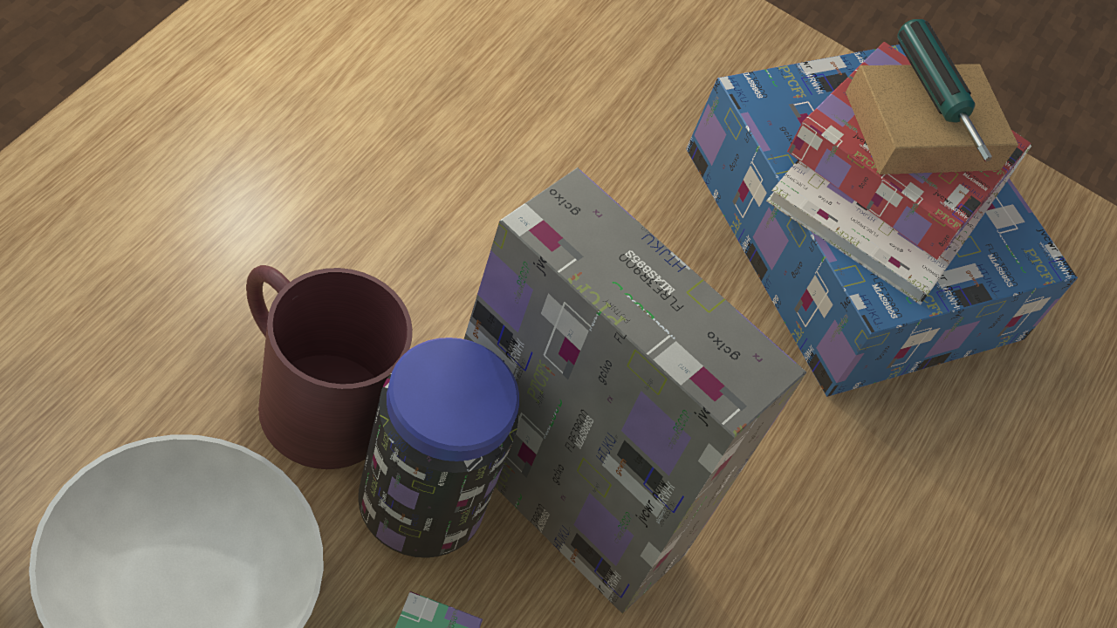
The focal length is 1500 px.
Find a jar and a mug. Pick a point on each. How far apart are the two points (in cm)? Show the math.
Jar: pixel (437, 447), depth ≈ 77.4 cm
Mug: pixel (330, 347), depth ≈ 93.2 cm
Gap in the image plane ≈ 9.3 cm
Depth gap = 93.2 − 77.4 = 15.8 cm
Distance = √(gap in the image plane² + depth gap²) = √(9.3² + 15.8²) = 18.3 cm
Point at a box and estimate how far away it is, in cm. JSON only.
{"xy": [919, 126], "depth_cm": 95.7}
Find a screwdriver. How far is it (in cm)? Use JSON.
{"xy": [940, 77], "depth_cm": 95.9}
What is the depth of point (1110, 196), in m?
2.319
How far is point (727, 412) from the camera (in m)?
0.721
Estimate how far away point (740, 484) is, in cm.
95.7
